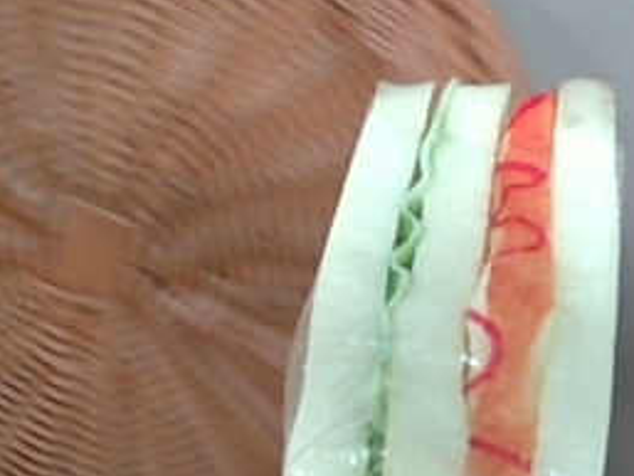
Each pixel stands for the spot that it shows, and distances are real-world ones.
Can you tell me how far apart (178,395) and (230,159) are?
82 millimetres

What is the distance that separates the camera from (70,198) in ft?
1.104

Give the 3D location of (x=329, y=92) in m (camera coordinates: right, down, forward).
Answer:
(0.005, -0.044, 0.306)

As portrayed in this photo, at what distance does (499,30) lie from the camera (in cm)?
24.6

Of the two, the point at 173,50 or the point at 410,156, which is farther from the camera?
the point at 173,50

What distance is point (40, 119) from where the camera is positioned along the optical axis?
1.099 feet

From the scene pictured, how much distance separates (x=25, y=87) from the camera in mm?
335

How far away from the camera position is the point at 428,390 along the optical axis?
0.447ft

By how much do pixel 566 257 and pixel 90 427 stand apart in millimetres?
237

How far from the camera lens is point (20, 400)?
0.347m

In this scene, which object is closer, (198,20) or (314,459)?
(314,459)

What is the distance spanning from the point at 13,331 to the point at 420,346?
23.7 cm

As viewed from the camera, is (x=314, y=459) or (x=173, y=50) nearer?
(x=314, y=459)

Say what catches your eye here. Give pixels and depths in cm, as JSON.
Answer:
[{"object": "sandwich", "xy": [452, 469], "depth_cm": 13.0}]

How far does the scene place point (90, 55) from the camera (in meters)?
0.328

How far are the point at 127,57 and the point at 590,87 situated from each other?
0.187 metres

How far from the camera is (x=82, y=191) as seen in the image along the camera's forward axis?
1.100 ft

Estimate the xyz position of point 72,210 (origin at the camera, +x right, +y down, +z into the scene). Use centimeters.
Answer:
(-7.8, -0.8, 33.7)
